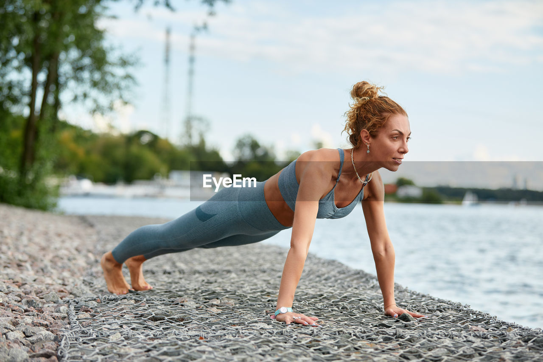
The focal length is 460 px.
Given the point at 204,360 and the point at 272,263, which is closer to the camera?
the point at 204,360

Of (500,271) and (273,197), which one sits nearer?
(273,197)

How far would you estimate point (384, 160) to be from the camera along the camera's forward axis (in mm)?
2582

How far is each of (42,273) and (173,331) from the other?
237 centimetres

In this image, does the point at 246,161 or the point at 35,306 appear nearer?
the point at 35,306

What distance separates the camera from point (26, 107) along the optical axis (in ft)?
46.8

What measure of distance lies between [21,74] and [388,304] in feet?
46.2

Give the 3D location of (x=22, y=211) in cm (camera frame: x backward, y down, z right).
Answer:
(-1142, 76, -622)

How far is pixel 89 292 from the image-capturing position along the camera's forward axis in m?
3.60

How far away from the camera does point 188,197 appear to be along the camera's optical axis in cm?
5194

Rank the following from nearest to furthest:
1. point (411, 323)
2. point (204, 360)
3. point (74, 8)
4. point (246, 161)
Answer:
1. point (204, 360)
2. point (411, 323)
3. point (74, 8)
4. point (246, 161)

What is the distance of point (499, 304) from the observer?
5.15m

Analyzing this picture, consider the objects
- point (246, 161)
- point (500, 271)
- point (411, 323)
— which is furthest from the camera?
point (246, 161)

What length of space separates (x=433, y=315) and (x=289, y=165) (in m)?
1.41

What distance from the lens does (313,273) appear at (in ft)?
16.0

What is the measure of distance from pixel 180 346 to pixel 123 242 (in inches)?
55.5

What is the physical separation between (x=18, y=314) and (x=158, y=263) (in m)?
2.65

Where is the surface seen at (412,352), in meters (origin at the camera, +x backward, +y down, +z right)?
(-2.25, 0.84, 0.69)

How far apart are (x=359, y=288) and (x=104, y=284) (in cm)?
225

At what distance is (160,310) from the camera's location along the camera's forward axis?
2969 millimetres

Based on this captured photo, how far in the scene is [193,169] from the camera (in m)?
60.3

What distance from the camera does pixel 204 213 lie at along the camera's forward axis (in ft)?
9.80

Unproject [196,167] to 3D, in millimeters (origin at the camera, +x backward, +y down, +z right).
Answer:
(-61781, -1835, -10180)
